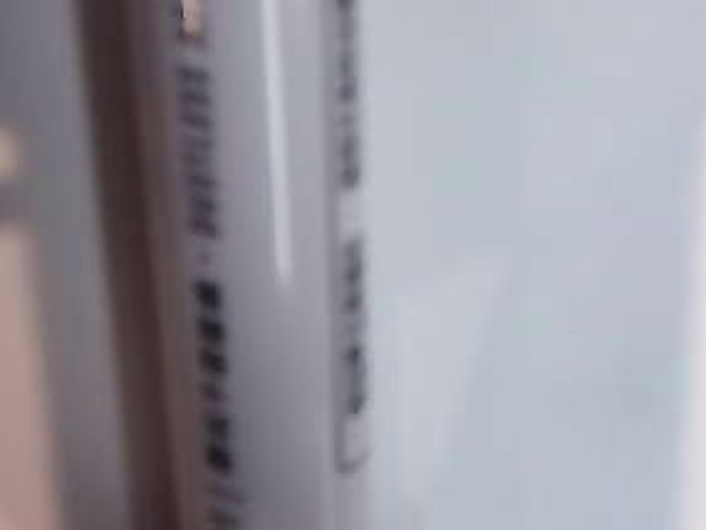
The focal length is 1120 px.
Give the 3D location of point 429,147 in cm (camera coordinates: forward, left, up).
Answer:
(8.7, -0.6, 0.9)

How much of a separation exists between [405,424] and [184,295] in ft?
0.082

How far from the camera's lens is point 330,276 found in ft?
0.259

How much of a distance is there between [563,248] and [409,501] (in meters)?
0.026

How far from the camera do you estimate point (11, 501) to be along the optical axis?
9.4 centimetres

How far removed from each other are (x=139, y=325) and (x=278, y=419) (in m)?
0.017

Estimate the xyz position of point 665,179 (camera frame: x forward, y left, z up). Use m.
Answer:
(0.089, -0.025, 0.007)

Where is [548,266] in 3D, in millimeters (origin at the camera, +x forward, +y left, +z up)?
(91, -16, 0)

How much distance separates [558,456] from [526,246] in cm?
2.0

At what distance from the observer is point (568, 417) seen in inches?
3.76

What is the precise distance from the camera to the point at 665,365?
0.310 feet

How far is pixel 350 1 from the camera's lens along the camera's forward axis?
0.078 meters

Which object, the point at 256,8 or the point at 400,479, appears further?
the point at 400,479

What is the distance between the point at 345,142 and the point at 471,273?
0.060ft

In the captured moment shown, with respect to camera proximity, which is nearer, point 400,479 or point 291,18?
point 291,18

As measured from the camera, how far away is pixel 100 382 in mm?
91

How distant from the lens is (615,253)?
9.1 centimetres

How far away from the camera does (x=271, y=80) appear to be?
0.074 metres

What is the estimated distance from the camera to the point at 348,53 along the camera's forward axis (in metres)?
0.078
